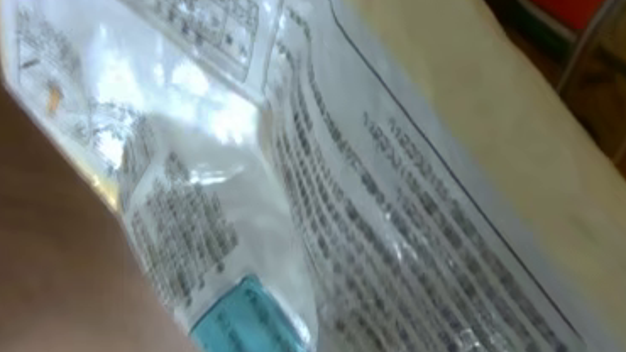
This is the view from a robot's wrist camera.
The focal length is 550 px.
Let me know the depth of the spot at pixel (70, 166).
0.239 metres.
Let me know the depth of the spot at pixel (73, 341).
0.296 metres.
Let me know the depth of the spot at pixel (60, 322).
0.296 metres.
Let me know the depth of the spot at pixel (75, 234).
0.256 metres.
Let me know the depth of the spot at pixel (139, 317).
0.252 metres.
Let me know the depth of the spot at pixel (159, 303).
0.238 metres.
